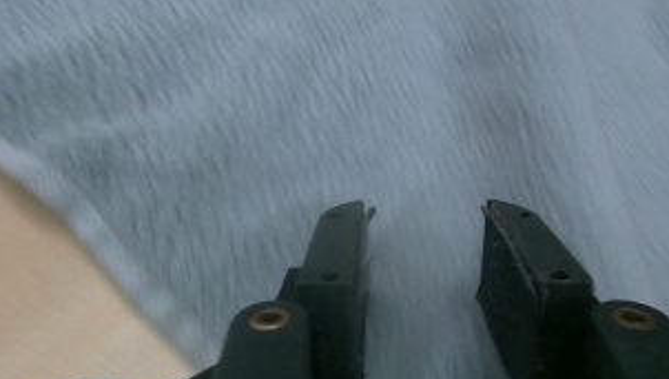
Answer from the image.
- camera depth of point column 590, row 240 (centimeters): 13.9
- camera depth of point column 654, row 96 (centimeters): 18.2
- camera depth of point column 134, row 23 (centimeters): 14.4
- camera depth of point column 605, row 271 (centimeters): 13.4
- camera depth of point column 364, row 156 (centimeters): 14.2
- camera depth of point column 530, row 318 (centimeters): 7.4
